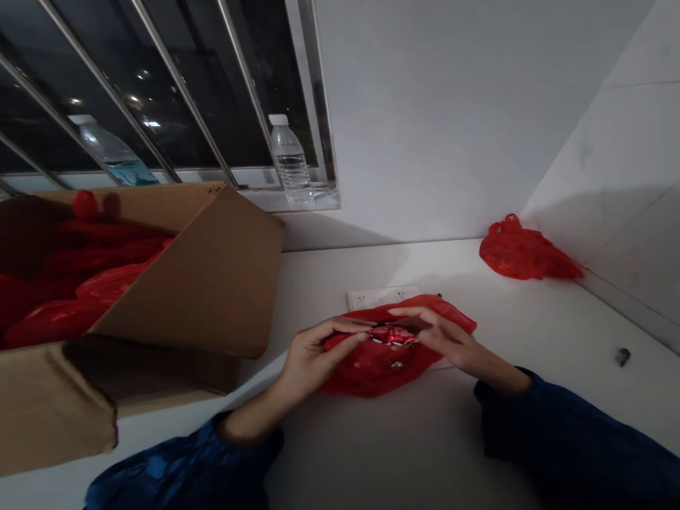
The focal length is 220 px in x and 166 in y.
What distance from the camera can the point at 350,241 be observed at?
0.639 metres

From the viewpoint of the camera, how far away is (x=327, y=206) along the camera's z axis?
56.8cm

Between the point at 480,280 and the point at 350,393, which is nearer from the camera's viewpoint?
the point at 350,393

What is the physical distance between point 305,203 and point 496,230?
1.849 feet

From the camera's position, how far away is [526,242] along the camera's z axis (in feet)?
1.646

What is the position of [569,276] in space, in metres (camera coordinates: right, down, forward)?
(0.547, 0.070, 0.448)

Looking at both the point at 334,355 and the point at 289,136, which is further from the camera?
the point at 289,136

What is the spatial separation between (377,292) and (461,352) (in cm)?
26.0

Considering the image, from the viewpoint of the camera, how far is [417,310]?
0.286 metres

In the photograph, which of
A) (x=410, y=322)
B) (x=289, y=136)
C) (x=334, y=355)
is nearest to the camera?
(x=334, y=355)

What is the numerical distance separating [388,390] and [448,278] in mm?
321

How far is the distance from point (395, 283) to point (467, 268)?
20.4 centimetres

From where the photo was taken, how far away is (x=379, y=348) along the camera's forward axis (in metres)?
0.349

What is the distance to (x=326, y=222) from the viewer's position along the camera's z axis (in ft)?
1.922

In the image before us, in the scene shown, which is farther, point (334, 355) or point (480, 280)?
point (480, 280)

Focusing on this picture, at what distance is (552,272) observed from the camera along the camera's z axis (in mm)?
457

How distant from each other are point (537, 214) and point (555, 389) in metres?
0.558

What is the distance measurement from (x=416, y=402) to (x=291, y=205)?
0.593 m

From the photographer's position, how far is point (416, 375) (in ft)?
1.033

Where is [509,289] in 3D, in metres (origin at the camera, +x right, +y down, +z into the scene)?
(0.381, 0.103, 0.445)

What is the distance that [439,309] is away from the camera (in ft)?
1.201

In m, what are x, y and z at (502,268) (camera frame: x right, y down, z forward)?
(0.400, 0.044, 0.493)

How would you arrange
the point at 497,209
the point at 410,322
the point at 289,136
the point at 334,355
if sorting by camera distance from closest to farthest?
the point at 334,355 < the point at 410,322 < the point at 289,136 < the point at 497,209
